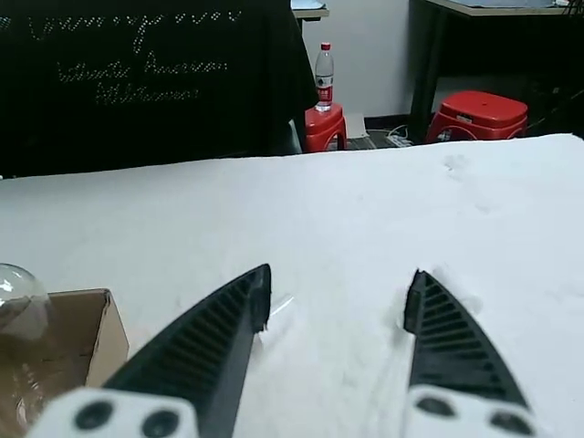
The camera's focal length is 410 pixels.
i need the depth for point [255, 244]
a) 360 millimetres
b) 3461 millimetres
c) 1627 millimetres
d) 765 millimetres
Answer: a
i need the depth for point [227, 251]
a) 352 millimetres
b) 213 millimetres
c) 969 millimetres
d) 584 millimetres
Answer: a
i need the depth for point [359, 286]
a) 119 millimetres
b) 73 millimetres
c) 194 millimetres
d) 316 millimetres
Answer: d
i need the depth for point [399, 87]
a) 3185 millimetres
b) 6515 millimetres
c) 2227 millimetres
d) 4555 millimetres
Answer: c
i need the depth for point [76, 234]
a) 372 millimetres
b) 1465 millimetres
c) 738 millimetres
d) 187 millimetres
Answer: a
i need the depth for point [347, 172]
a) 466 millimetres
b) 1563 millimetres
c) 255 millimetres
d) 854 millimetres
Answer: a
